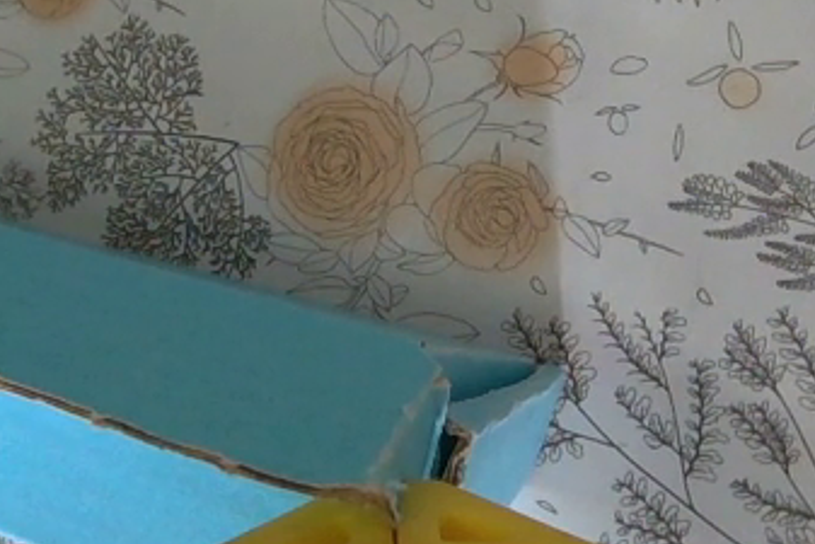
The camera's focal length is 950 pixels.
(1) Is it left or right that the box at [114, 409] needs to move in order to be horizontally centred in the image?
Solution: right
(2) To narrow the gap to the box at [114, 409], which vertical direction should the gripper move in the picture?
Solution: up
